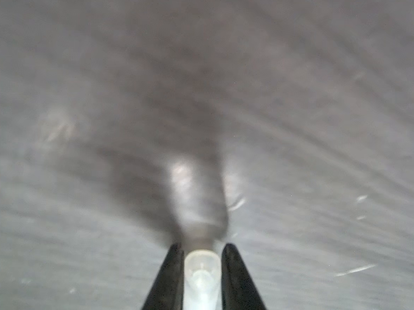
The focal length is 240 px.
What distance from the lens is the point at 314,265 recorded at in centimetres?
13.1

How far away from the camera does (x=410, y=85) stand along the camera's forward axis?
7.8 cm

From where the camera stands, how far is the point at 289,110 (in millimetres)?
75

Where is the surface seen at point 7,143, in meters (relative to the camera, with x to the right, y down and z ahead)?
(-0.057, -0.003, 0.066)

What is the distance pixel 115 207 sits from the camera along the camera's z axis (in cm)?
8.6

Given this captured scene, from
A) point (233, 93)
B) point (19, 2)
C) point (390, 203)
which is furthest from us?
point (390, 203)

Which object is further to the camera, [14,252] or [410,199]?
[410,199]

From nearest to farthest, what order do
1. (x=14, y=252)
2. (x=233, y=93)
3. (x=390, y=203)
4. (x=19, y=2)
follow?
1. (x=19, y=2)
2. (x=233, y=93)
3. (x=14, y=252)
4. (x=390, y=203)

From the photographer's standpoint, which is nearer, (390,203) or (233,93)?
(233,93)

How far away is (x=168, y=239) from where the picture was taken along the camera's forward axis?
0.328 ft

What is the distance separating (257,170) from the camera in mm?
87

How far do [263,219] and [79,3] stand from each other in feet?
0.310

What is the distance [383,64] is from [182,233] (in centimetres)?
8.9

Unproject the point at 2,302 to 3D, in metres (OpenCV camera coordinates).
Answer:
(-0.087, 0.058, 0.105)

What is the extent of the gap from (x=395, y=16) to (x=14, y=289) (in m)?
0.164

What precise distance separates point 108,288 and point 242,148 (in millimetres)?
87

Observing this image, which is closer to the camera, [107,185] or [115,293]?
[107,185]

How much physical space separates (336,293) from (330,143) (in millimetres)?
109

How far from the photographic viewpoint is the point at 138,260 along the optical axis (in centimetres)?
10.5

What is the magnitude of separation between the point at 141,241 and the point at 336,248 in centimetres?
9.5

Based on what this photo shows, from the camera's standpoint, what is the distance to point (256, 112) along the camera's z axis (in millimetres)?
73

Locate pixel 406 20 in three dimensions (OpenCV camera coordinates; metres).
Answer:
(0.056, -0.036, 0.065)

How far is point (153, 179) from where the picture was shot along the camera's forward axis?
8.1 centimetres
